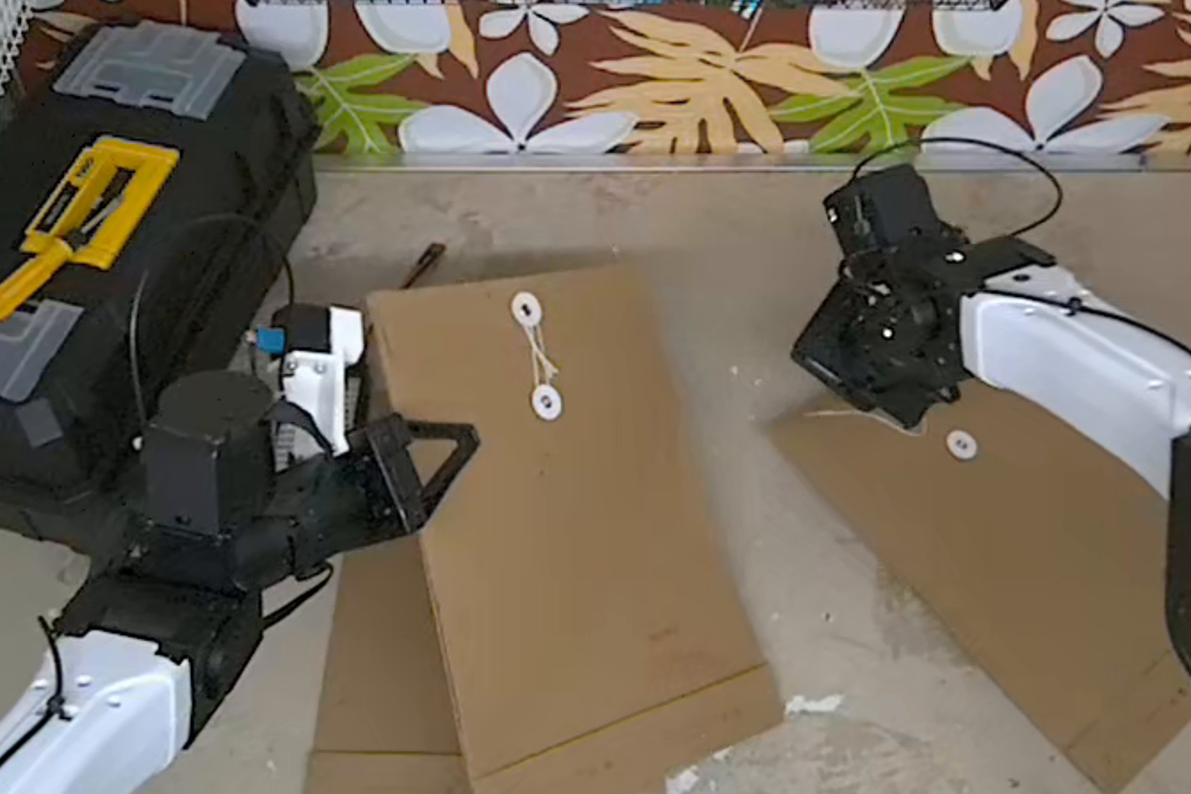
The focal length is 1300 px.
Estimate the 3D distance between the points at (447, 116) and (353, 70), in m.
0.098
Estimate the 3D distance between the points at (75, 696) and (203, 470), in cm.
11.7
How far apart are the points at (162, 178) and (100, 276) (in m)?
0.096
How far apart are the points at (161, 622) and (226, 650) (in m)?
0.034
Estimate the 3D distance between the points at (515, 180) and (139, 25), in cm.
35.7
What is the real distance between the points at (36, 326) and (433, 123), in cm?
44.9
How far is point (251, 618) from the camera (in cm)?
65.6
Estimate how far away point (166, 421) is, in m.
0.645
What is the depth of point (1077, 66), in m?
1.187
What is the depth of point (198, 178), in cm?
100.0
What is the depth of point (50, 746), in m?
0.526
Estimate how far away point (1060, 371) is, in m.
0.653
